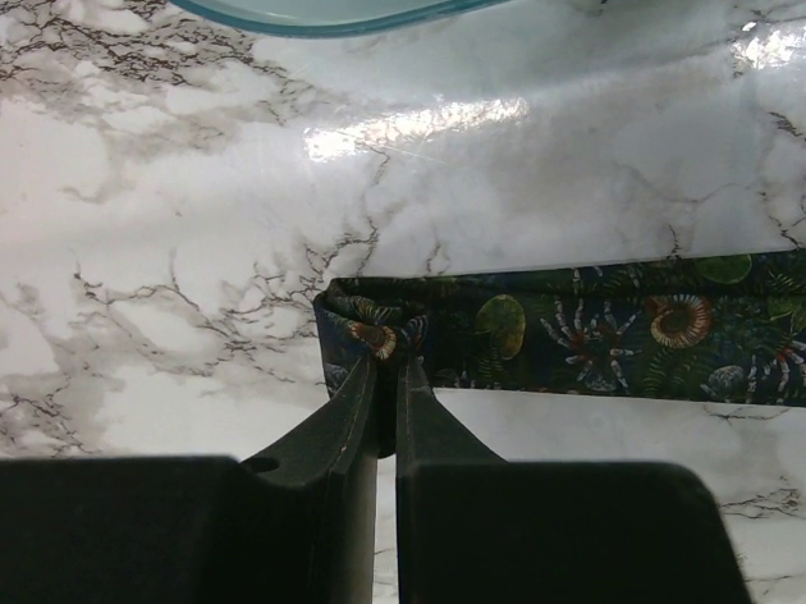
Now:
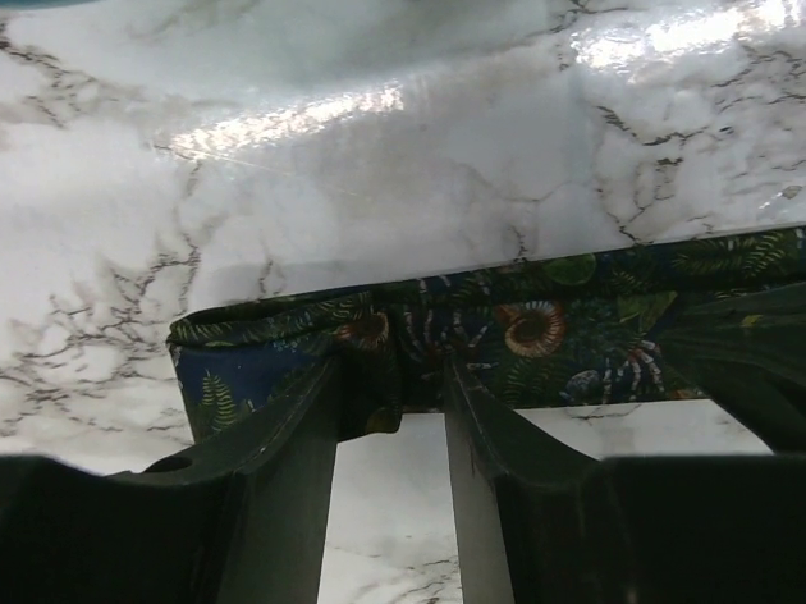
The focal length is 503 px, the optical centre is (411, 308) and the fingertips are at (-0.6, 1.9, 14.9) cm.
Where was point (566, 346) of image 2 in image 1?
[710, 339]
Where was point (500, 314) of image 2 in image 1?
[650, 304]
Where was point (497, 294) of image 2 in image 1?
[646, 287]
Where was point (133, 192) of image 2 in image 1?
[331, 180]
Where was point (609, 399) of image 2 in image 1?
[753, 398]
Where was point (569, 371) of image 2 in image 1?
[713, 365]
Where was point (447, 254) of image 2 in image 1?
[602, 247]
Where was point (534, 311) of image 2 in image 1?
[681, 303]
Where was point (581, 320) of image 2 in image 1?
[728, 315]
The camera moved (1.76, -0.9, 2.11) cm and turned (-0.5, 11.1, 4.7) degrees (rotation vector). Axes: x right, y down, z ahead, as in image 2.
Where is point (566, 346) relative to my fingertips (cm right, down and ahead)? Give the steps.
In image 1: (710, 339)
Lens distortion: small
Corrected for the turn = (710, 339) rotated by (0.5, -11.1, -4.7) degrees = (592, 313)
Disparity in y = 313 − 346 = -33 px
Pixels from centre = 313 − 308 = 5 px
Depth = (focal length × move down − pixels from centre × move ahead) ÷ disparity = (503 × (-0.9) − 5 × 2.11) ÷ (-33) = (-452.7 − 10.55) ÷ (-33) = -463.25 ÷ (-33) = 14.0 cm
Right of the camera = (x − centre x) × depth ÷ focal length = (566 − 411) × 14.0 ÷ 503 = 4.3 cm
Down from the camera = (y − centre y) × depth ÷ focal length = (346 − 308) × 14.0 ÷ 503 = 1.1 cm
Offset = (right, down, depth) − fingertips = (4.3, 1.1, 14.0) − (-0.6, 1.9, 14.9) = (4.9, -0.8, -0.9) cm
Is that point where the fingertips would close? maybe
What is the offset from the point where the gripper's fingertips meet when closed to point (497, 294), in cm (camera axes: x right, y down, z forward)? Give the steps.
In image 1: (646, 287)
Lens distortion: small, but there's too little parallax to triangulate reliably
Estimated depth ≈ 15.1 cm
Right of the camera = (x − centre x) × depth ÷ focal length = (497 − 411) × 15.1 ÷ 503 = 2.6 cm
Down from the camera = (y − centre y) × depth ÷ focal length = (294 − 308) × 15.1 ÷ 503 = -0.4 cm
Offset = (right, down, depth) − fingertips = (2.6, -0.4, 15.1) − (-0.6, 1.9, 14.9) = (3.2, -2.3, 0.2) cm
Is that point where the fingertips would close? no
